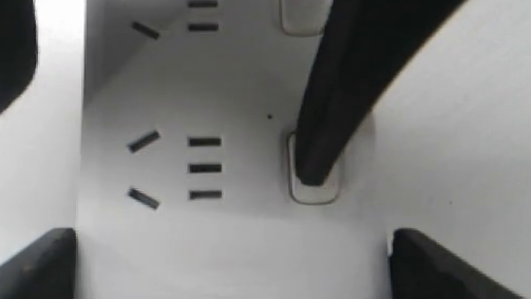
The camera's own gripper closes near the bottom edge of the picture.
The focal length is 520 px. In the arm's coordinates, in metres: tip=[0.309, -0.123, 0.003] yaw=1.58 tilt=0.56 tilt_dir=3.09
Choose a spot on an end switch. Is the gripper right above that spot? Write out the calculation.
End switch: pixel (316, 190)
Where the gripper would land: (238, 287)
Error right in the picture ≈ 0.018 m
Error up in the picture ≈ 0.021 m
Picture right, in the arm's axes = (cos(yaw), sin(yaw)) = (cos(1.58), sin(1.58)) = (-0.009, 1.000)
Picture up, in the arm's axes = (-sin(yaw), cos(yaw)) = (-1.000, -0.009)
Move = error right · picture right + error up · picture up = 0.018 · (-0.009, 1.000) + 0.021 · (-1.000, -0.009) = (-0.021, 0.018) m
New position = tip + move = (0.309, -0.123) + (-0.021, 0.018) = (0.288, -0.105) m
Length of the move = √((-0.021)² + 0.018²) = 0.028 m
Lined up (within 0.02 m)? 0.028 ≥ 0.02, so no
